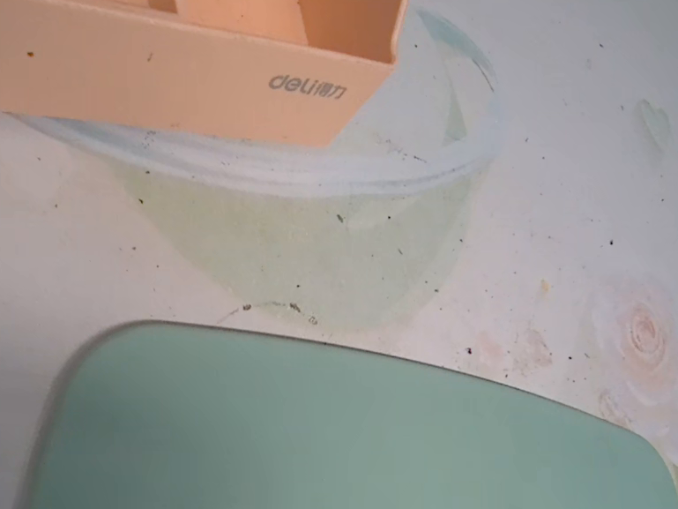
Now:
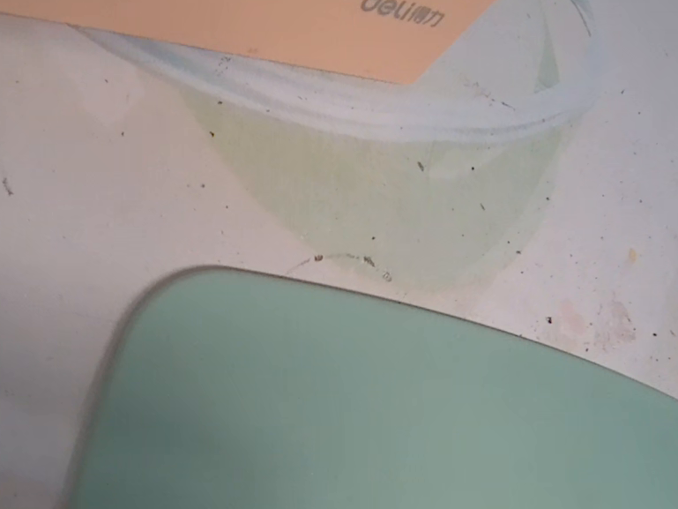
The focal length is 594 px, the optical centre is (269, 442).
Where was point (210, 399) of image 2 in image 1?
[147, 443]
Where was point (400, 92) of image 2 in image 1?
[318, 152]
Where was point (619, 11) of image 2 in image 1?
[519, 67]
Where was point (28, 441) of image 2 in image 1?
out of view
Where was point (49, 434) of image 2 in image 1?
out of view
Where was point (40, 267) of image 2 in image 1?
out of view
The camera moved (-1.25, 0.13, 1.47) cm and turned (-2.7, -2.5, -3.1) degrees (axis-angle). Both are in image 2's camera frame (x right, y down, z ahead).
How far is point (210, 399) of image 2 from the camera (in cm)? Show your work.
Match in image 1: (147, 443)
Lens distortion: small
Without the rotation = (147, 443) rotated by (2.7, 2.5, 3.1) degrees = (175, 409)
Parallax in x = 175 - 210 = -35 px
Pixels from centre = 175 - 269 = -94 px
Depth = (focal length * move right - pixels from centre * move ahead) / parallax = (594 * (-1.25) - (-94) * 1.47) / (-35) = (-742.5 - (-138.18)) / (-35) = -604.32 / (-35) = 17.3 cm
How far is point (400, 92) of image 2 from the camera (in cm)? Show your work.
Match in image 1: (318, 152)
Lens distortion: small, but non-square pixels can throw off triangulation
Depth ≈ 22.2 cm
